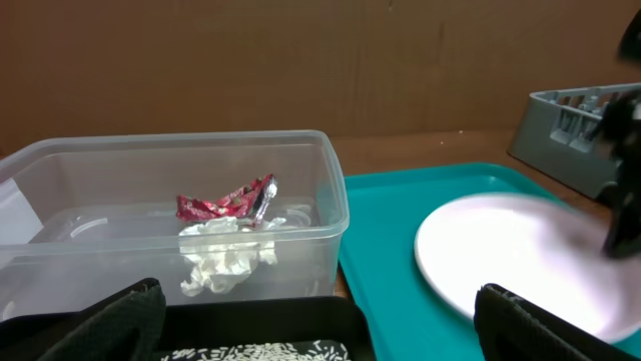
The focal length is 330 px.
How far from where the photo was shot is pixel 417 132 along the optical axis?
64.5cm

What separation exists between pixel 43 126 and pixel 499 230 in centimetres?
70.9

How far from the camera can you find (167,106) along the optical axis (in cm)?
55.1

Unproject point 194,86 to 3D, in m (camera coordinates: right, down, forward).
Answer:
(-0.211, -0.158, 0.539)

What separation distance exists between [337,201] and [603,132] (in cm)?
28.3

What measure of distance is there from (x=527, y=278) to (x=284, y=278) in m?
0.23

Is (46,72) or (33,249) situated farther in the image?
(46,72)

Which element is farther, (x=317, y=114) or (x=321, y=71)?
(x=317, y=114)

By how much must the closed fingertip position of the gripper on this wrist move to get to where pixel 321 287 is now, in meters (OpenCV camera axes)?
(0.000, 0.050, 0.164)

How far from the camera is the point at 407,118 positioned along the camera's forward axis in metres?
0.63

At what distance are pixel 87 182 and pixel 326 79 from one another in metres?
0.38

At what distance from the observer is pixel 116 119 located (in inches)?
21.69

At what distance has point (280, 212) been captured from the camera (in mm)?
399

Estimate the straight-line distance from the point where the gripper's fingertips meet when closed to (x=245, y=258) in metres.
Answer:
0.15

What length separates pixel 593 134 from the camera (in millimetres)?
453

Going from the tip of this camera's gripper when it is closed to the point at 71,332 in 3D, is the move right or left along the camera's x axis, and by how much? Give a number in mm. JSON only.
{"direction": "left", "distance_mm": 47}

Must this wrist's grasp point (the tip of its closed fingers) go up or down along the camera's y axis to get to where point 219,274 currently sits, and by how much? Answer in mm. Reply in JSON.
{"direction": "down", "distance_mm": 33}

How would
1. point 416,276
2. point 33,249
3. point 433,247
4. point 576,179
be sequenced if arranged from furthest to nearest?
1. point 576,179
2. point 433,247
3. point 416,276
4. point 33,249

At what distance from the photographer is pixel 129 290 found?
0.266 feet

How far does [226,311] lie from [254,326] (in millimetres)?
26

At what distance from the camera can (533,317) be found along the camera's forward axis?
0.07m

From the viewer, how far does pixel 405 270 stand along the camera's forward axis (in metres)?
0.32

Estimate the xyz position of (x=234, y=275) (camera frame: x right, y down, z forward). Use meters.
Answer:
(-0.064, 0.068, 0.238)

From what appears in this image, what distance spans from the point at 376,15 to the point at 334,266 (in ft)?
1.45

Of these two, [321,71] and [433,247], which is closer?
[433,247]

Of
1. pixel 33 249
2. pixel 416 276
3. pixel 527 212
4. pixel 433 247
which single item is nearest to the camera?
pixel 33 249

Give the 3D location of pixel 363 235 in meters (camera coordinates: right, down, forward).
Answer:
(0.047, 0.061, 0.372)
